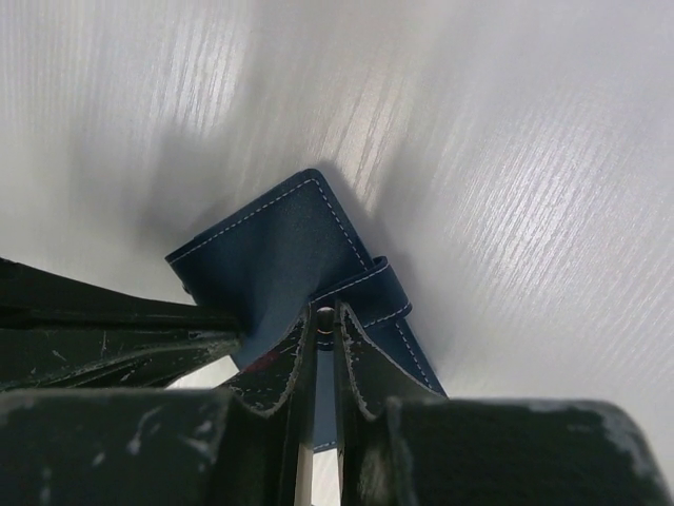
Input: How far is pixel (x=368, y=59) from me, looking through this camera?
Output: It's 0.135 meters away.
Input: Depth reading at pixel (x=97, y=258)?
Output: I'd estimate 0.187 meters.
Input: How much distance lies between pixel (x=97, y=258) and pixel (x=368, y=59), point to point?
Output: approx 0.146 meters
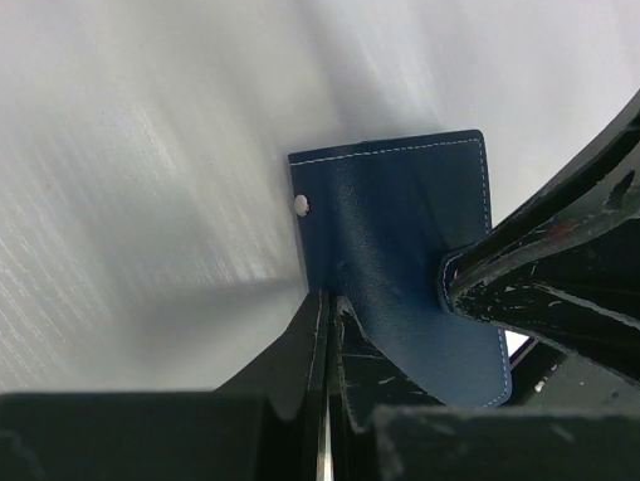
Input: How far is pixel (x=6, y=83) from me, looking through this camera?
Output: It's 0.116 meters away.
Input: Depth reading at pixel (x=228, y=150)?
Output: I'd estimate 0.145 meters.
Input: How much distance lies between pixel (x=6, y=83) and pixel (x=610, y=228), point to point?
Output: approx 0.139 meters
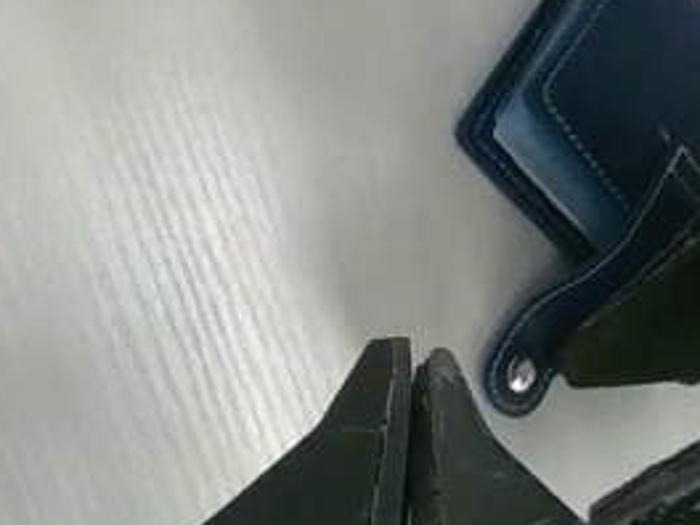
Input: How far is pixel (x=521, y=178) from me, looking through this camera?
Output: It's 0.247 meters away.
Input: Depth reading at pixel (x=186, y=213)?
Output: I'd estimate 0.215 meters.
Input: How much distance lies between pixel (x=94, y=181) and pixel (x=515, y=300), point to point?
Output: approx 0.108 meters
